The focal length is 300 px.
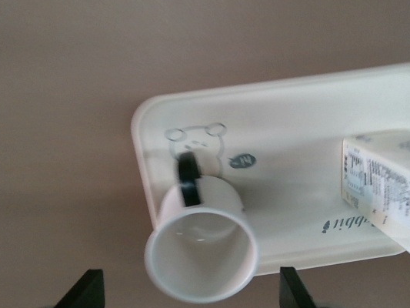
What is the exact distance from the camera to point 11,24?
272mm

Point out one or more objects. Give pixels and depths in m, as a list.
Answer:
- milk [402, 196]: 0.237 m
- cup [201, 255]: 0.317 m
- tray [288, 120]: 0.304 m

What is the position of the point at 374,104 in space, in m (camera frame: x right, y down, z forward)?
(0.175, -0.051, 0.302)

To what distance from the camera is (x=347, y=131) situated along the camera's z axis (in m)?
0.309

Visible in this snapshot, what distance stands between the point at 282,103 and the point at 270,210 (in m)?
0.120

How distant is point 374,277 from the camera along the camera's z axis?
369 millimetres

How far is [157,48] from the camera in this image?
0.924ft

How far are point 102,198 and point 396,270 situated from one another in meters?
0.373

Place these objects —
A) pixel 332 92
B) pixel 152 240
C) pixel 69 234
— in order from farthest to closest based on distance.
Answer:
1. pixel 69 234
2. pixel 332 92
3. pixel 152 240

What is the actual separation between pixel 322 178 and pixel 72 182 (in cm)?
27.1

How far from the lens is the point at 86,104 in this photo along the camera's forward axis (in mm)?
294

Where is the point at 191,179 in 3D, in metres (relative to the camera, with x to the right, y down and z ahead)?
(-0.012, 0.022, 0.254)

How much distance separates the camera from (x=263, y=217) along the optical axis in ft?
1.104

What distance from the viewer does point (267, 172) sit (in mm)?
320

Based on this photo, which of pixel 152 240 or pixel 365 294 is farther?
pixel 365 294

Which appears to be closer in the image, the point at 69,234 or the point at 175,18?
the point at 175,18

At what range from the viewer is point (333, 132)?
309 mm

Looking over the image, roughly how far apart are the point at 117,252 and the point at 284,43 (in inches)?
11.35
